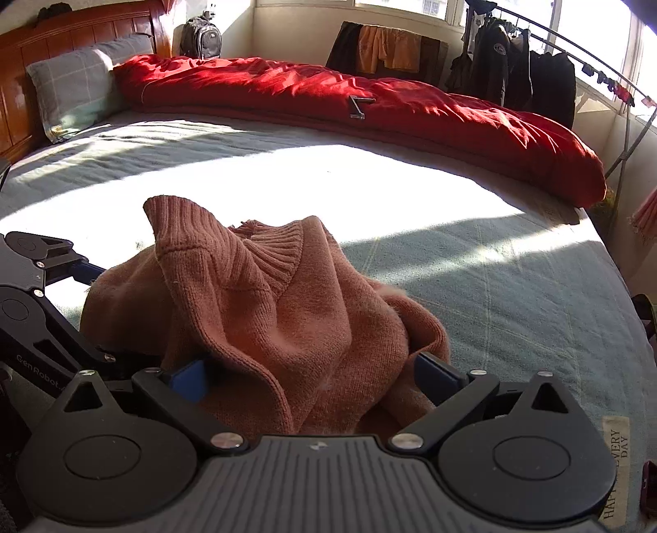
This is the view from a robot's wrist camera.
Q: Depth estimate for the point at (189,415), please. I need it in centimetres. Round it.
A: Estimated at 7 cm.
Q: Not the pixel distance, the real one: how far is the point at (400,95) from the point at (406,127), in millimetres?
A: Around 165 mm, point to point.
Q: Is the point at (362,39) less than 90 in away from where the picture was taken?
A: Yes.
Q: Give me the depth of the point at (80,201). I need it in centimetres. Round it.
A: It's roughly 43 cm from the lens.
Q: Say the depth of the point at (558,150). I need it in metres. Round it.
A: Around 0.57 m.
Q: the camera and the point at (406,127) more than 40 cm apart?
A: Yes.
